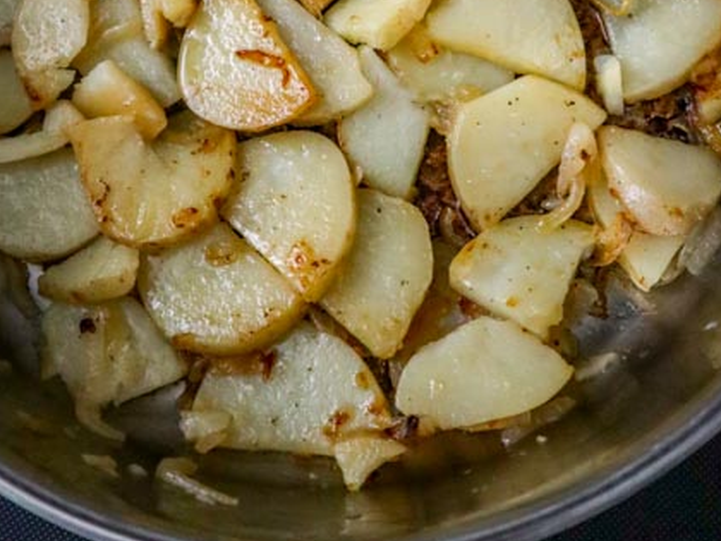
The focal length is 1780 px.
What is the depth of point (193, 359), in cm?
60.8
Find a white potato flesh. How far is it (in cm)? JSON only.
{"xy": [296, 397], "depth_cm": 59.4}
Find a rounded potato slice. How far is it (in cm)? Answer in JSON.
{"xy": [296, 206], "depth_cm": 60.0}
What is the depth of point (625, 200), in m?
0.603
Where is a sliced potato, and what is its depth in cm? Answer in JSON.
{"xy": [481, 375], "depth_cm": 58.6}
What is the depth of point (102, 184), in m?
0.597
